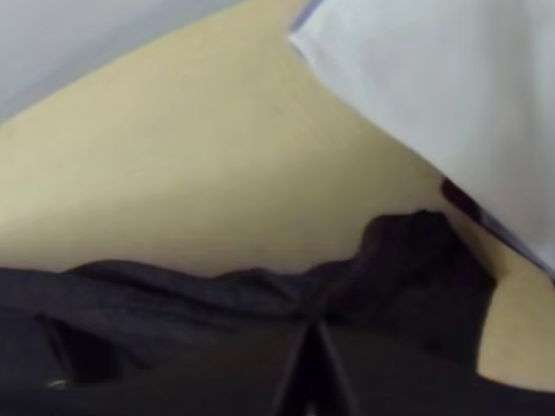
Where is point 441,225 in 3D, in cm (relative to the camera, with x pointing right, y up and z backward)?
(6.8, -0.8, -18.8)

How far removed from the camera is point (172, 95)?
0.27 metres

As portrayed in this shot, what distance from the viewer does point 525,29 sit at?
0.343ft

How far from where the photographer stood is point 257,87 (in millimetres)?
246

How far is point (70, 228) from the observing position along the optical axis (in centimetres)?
29.1

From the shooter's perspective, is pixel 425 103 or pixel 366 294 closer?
pixel 425 103

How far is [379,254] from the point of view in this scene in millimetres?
185

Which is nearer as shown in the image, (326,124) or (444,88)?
(444,88)

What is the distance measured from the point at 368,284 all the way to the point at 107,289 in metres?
0.14

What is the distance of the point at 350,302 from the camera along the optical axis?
187 millimetres

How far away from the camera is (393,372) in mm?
60

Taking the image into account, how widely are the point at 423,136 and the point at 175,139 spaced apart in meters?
0.18

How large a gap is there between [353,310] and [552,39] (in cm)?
12.7

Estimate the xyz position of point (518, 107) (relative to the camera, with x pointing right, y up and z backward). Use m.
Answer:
(0.063, 0.026, -0.110)

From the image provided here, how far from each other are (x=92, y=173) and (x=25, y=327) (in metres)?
0.11

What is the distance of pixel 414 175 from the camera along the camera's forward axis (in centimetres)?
20.4

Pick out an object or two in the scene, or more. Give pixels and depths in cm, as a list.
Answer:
- t-shirt (208, 291): 21.7 cm
